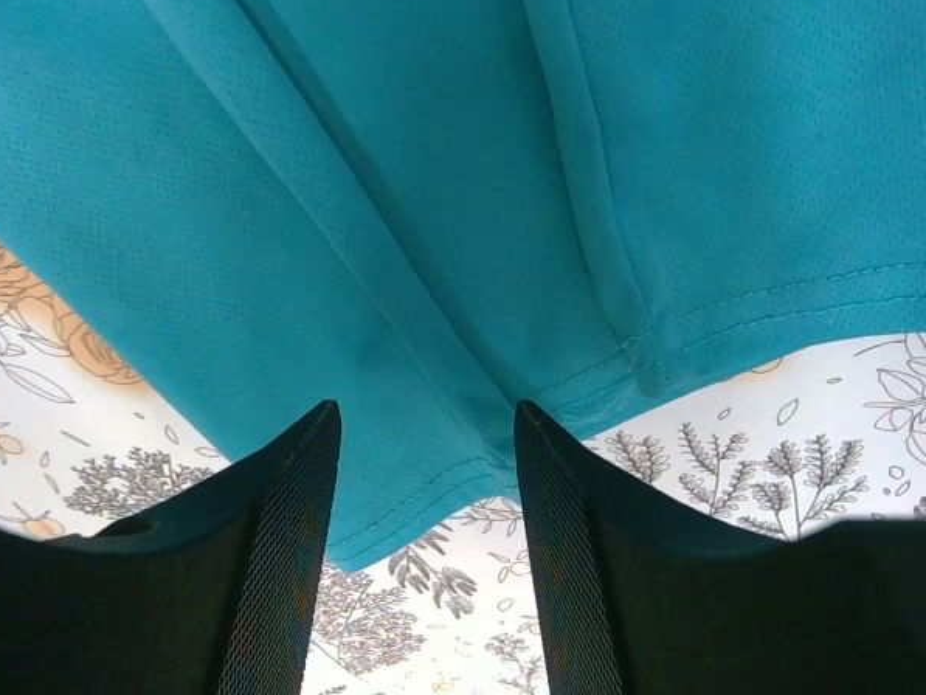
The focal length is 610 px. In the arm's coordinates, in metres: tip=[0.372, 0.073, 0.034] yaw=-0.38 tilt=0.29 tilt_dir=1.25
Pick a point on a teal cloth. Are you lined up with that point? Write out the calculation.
Teal cloth: pixel (424, 190)
Going straight down, the gripper lands at: (426, 377)
Error right in the image ≈ 0.000 m
Error up in the image ≈ 0.049 m
Image right, in the arm's axes = (cos(yaw), sin(yaw)) = (cos(-0.38), sin(-0.38)) = (0.929, -0.371)
Image up, in the arm's axes = (-sin(yaw), cos(yaw)) = (0.371, 0.929)
Move = error right × image right + error up × image up = 0.000 × (0.929, -0.371) + 0.049 × (0.371, 0.929) = (0.018, 0.046) m
New position = tip + move = (0.372, 0.073) + (0.018, 0.046) = (0.390, 0.119) m
Length of the move = √(0.018² + 0.046²) = 0.049 m
Lined up (within 0.02 m)? 0.049 ≥ 0.02, so no
